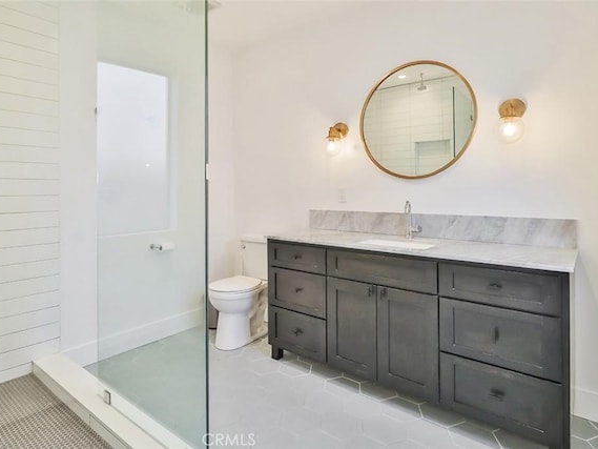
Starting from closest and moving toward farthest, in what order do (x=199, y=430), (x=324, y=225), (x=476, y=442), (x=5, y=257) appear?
(x=199, y=430)
(x=476, y=442)
(x=5, y=257)
(x=324, y=225)

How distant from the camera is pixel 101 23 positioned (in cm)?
230

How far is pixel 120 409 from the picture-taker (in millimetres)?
1764

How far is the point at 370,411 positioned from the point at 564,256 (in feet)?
3.98

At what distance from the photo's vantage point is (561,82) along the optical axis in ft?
6.54

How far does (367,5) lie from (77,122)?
213 centimetres

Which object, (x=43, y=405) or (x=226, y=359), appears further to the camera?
(x=226, y=359)

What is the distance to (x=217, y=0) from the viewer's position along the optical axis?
2561 mm

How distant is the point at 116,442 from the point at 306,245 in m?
1.40

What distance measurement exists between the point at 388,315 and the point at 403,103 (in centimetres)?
140

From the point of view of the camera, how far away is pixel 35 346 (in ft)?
7.55

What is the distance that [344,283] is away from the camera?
2.20m

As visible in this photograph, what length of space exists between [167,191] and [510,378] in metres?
1.89

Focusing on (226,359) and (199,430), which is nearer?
(199,430)

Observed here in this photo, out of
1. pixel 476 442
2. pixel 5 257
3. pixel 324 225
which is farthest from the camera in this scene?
pixel 324 225

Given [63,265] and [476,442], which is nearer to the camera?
[476,442]

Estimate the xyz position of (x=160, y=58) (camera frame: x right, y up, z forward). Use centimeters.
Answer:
(-76, 91, 203)

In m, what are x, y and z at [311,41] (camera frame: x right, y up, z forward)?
(0.10, 1.44, 2.95)

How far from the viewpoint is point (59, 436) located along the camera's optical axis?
168 centimetres

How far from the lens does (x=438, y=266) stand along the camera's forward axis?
186 centimetres

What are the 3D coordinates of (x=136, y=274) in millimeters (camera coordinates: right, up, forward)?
(-943, -292, 2141)

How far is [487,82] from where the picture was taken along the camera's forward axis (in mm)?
2200

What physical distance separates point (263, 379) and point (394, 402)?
0.77 meters
